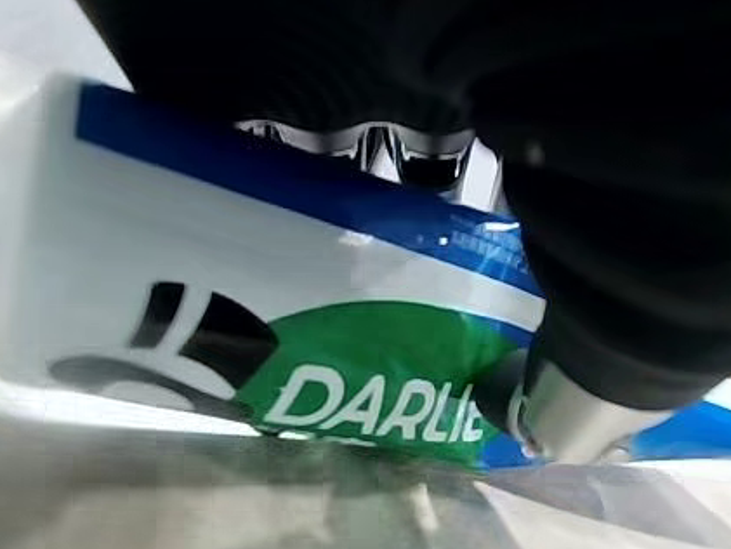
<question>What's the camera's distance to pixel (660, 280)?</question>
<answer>5.8 cm</answer>
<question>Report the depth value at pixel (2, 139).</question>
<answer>9.2 cm</answer>
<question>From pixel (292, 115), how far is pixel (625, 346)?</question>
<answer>6.0 cm</answer>
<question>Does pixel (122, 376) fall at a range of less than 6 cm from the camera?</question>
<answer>No</answer>
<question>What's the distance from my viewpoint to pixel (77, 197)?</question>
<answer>8.4 cm</answer>
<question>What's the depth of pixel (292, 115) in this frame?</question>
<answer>9.1 cm</answer>
